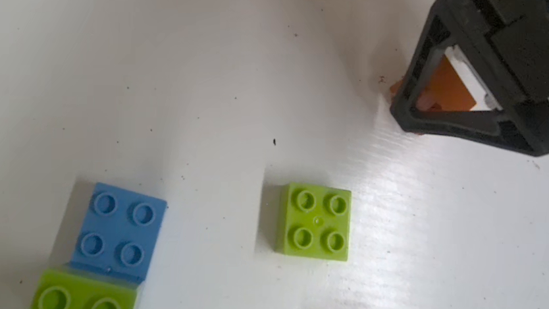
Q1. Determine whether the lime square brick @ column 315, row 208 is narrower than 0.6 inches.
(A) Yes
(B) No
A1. (B)

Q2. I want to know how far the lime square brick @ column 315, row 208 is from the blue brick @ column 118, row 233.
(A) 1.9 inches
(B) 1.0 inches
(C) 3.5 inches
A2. (C)

